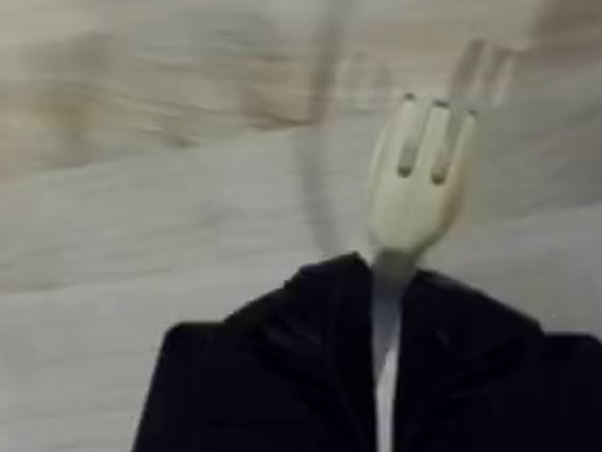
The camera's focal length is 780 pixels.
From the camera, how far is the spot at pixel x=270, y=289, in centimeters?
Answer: About 30.1 centimeters.
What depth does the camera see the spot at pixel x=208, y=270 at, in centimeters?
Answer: About 30.4 centimeters.
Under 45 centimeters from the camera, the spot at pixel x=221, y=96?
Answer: Yes.
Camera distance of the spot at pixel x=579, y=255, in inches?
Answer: About 10.7 inches.
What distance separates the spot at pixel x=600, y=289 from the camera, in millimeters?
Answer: About 273 millimeters.
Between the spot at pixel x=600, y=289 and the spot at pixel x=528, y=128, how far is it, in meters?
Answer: About 0.065 meters.
